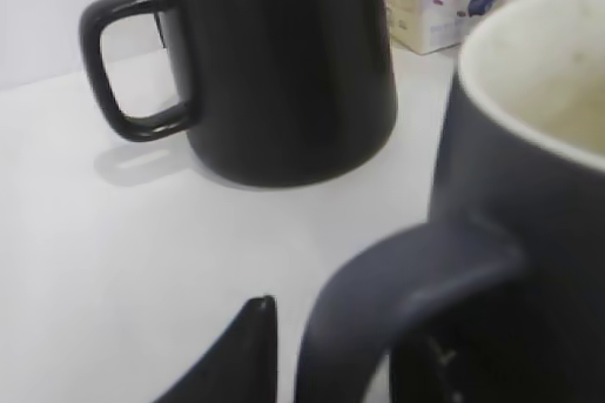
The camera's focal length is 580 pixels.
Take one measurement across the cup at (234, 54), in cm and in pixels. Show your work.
True size ≈ 11.0 cm
Opposite edges: (83, 54), (389, 54)
Apparent size = 389 − 83 = 306 px
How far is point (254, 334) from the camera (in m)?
0.100
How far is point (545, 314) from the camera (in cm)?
8.7
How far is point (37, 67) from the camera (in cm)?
34.3
